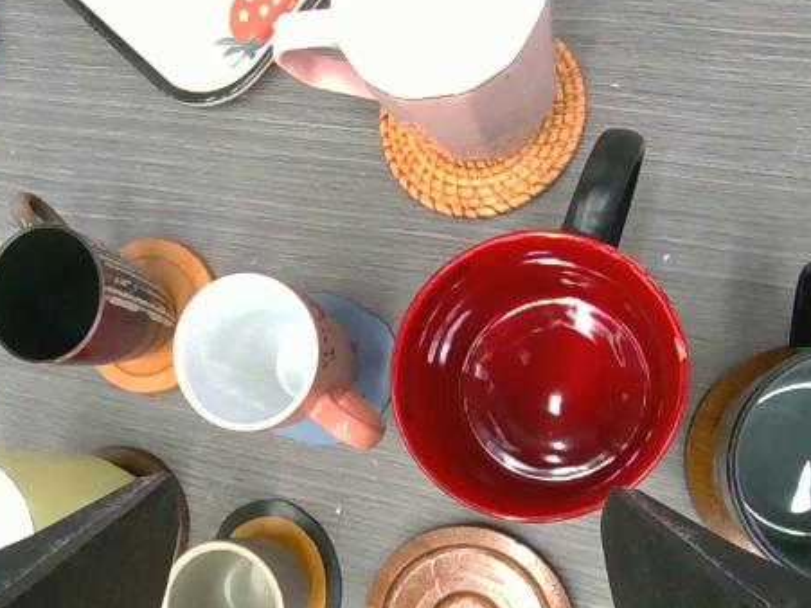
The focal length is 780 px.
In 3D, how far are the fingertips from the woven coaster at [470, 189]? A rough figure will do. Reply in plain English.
That's about 28 centimeters.

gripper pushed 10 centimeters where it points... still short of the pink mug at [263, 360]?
Yes.

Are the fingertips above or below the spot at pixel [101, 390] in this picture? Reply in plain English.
The fingertips appear below the spot at pixel [101, 390] in the picture.

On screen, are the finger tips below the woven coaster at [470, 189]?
Yes.

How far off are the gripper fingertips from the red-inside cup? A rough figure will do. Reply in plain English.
24 centimeters away.

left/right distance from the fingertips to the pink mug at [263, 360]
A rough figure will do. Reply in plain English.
My estimate is 6 centimeters left.

